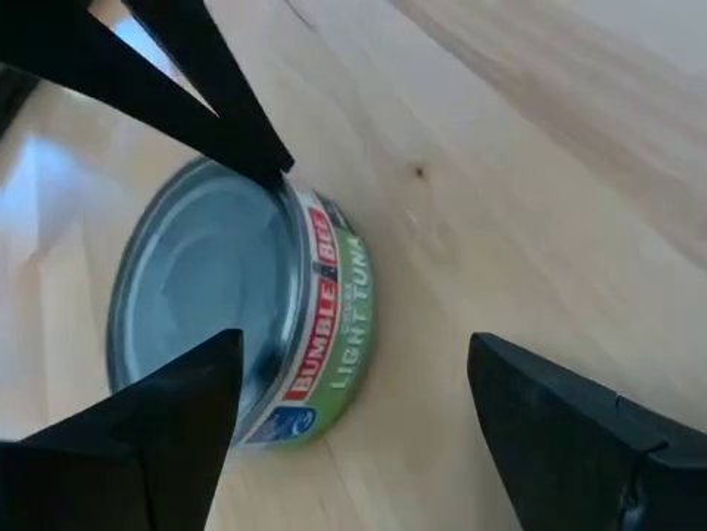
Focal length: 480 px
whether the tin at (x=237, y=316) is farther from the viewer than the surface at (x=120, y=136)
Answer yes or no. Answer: no
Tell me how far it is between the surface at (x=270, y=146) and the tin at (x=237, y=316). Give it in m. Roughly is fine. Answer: The distance is about 0.04 meters.
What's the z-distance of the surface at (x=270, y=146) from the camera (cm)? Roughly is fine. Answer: Approximately 11 centimeters.
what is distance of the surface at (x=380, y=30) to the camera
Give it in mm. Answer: The camera is 167 millimeters from the surface at (x=380, y=30).
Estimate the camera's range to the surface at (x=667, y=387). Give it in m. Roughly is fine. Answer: Looks like 0.10 meters.
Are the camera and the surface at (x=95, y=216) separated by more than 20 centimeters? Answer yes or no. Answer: yes
